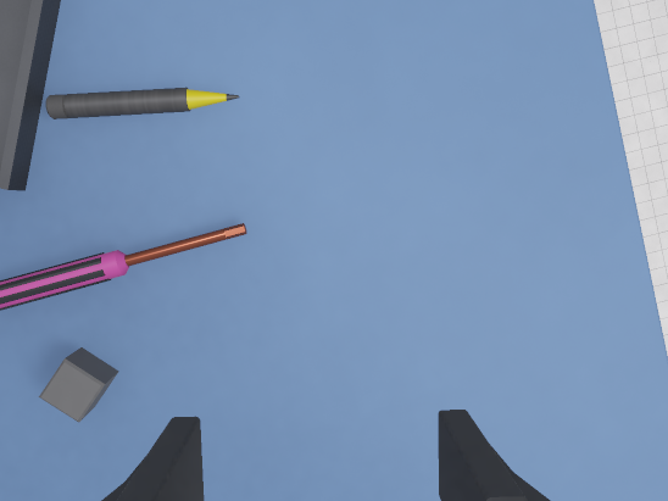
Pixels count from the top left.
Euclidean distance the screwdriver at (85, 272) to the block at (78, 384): 5 cm
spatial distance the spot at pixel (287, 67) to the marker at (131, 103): 7 cm
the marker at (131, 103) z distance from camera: 25 cm
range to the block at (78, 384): 25 cm
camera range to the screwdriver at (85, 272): 26 cm
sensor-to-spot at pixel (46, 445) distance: 28 cm
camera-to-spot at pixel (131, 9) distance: 26 cm
